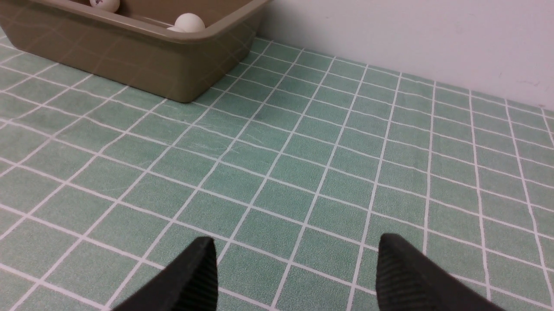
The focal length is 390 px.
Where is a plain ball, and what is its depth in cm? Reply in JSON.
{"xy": [189, 23], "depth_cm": 51.7}
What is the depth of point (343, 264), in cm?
29.3
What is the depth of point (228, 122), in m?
0.415
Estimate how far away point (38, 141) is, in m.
0.352
